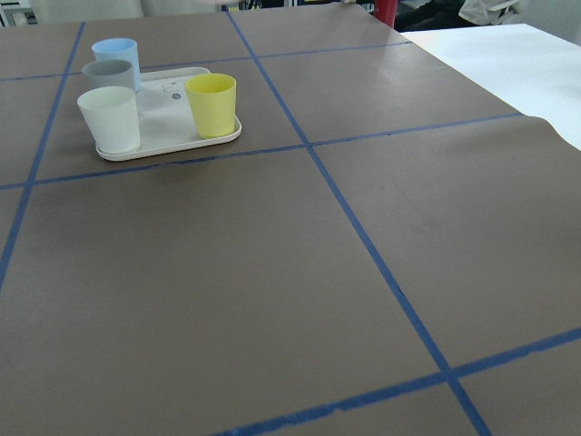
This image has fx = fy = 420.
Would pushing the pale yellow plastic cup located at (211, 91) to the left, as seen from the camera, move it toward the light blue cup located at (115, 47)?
yes
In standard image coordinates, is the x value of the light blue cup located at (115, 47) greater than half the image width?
no
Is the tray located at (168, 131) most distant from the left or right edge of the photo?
right
